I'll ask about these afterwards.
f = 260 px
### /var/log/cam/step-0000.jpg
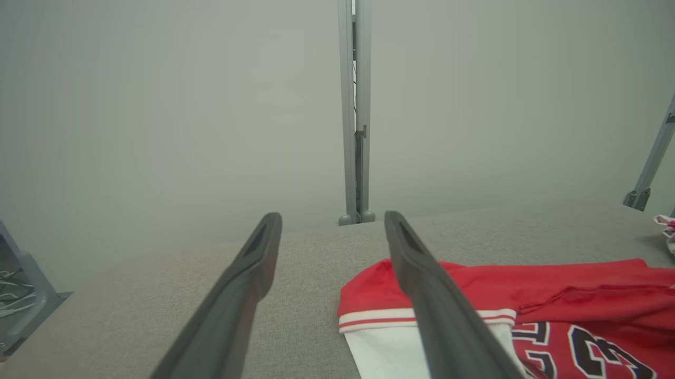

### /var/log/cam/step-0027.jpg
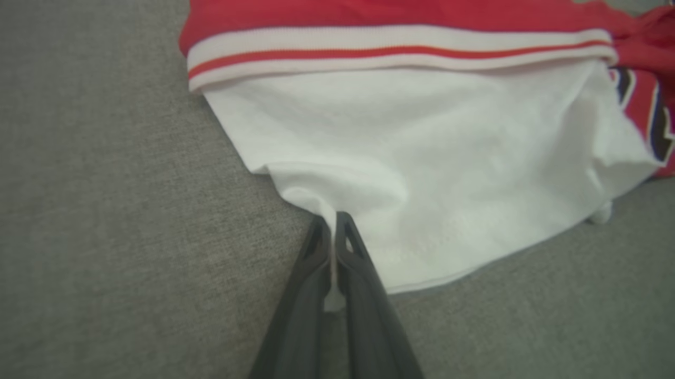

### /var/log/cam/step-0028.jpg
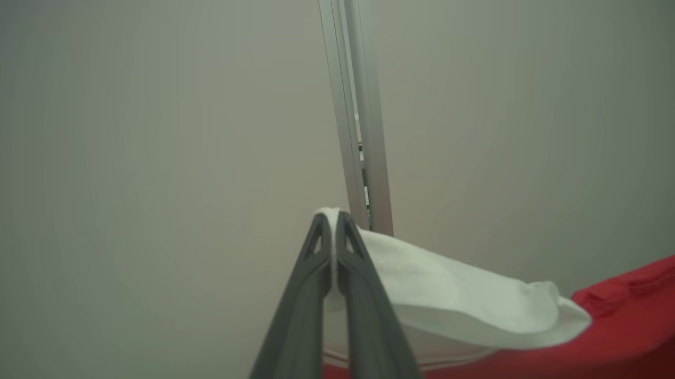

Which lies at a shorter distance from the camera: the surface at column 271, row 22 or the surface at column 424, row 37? surface at column 271, row 22
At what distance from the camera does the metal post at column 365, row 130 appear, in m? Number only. 0.432
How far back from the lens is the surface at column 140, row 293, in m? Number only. 0.383
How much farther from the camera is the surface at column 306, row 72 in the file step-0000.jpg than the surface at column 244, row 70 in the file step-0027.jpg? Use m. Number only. 0.521
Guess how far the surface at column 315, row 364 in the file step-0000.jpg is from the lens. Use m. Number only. 0.242
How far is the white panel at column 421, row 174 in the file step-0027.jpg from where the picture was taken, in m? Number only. 0.112
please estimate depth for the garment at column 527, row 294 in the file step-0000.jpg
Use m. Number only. 0.235
